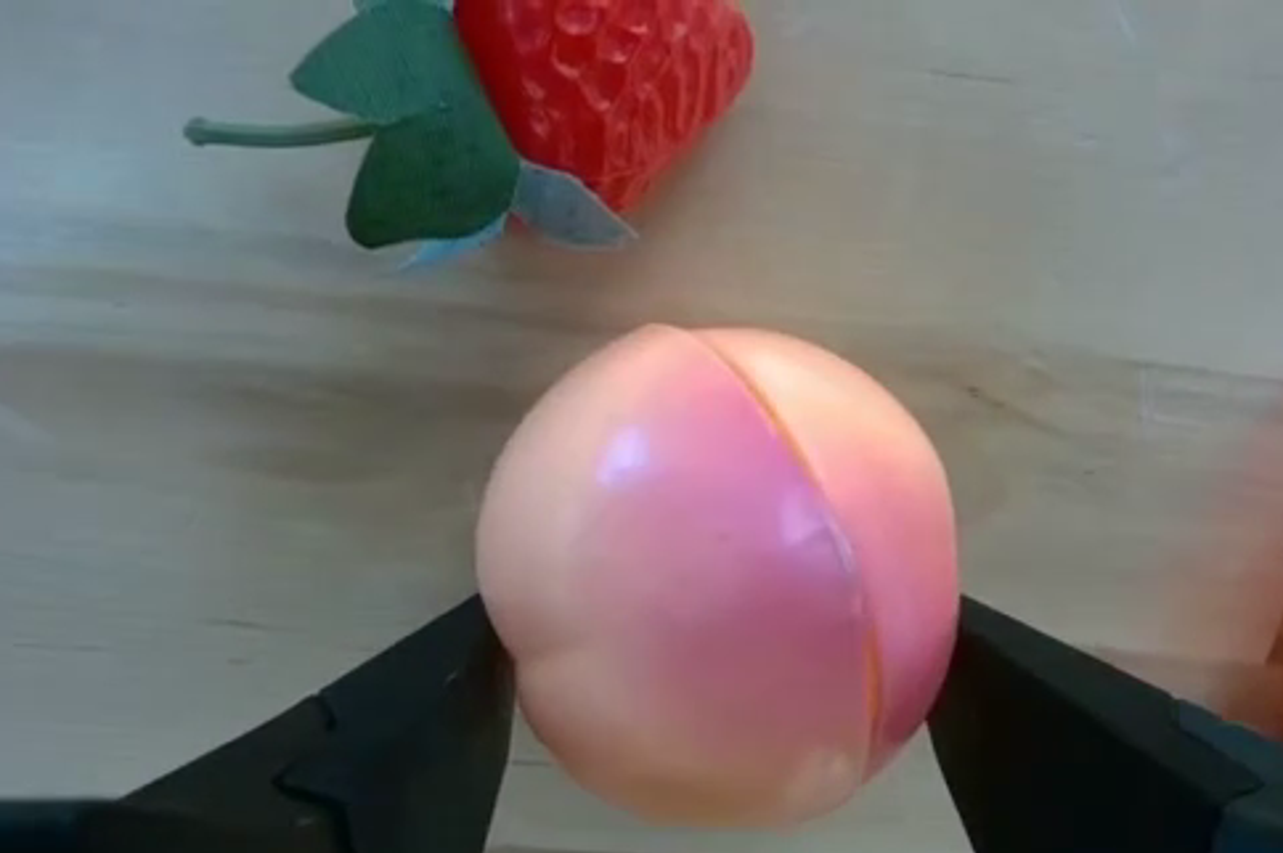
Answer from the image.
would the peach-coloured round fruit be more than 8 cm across nope
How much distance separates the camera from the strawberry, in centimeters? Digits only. 7.3
